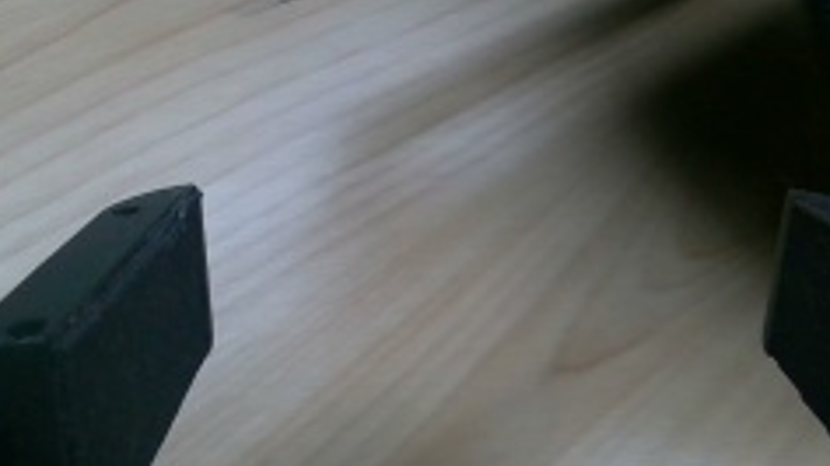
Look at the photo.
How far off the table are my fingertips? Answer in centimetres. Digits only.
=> 4.6
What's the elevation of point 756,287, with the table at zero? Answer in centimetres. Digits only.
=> 0.0
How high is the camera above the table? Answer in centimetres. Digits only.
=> 14.2
